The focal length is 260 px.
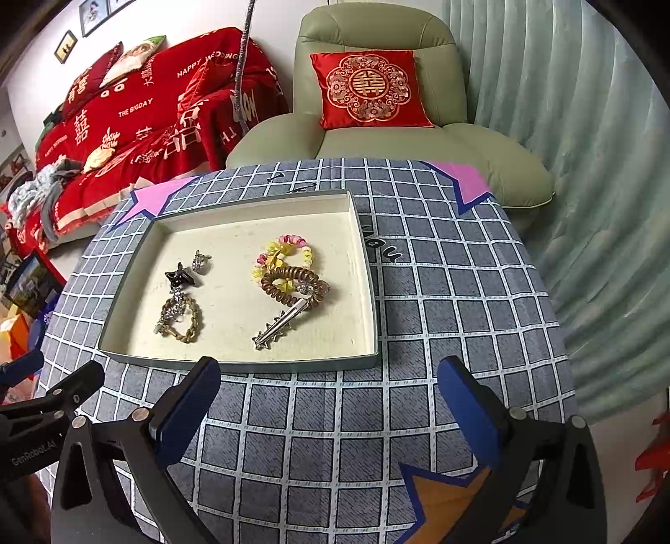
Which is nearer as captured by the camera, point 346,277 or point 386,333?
point 386,333

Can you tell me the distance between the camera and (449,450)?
163mm

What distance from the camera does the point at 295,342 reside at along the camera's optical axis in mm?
226

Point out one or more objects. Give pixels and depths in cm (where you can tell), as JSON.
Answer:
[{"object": "silver star hair clip", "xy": [279, 324], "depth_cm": 22.8}, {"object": "curtain", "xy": [586, 168]}, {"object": "red cushion", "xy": [369, 88], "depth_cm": 70.8}, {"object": "silver charm", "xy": [172, 311], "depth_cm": 24.6}, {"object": "shallow cream-lined tray", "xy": [251, 363], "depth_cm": 18.3}, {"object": "brown coil hair tie", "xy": [291, 283]}]

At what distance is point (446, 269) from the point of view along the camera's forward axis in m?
0.269

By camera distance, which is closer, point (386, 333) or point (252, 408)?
point (252, 408)

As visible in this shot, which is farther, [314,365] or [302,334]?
[302,334]

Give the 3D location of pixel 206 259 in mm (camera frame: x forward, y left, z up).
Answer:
(289, 149, 33)

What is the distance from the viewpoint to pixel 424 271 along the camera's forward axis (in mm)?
268

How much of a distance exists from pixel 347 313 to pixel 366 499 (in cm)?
16.9

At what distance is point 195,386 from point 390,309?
19.6 centimetres

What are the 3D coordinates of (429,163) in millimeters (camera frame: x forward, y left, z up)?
(401, -181, 220)

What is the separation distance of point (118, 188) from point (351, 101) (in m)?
1.042

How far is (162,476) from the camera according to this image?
1.55 inches

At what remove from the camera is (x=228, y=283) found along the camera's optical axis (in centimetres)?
26.7

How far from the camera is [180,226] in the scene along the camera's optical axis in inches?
12.75

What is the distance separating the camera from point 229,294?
0.850 feet

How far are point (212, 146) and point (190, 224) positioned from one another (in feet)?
1.895
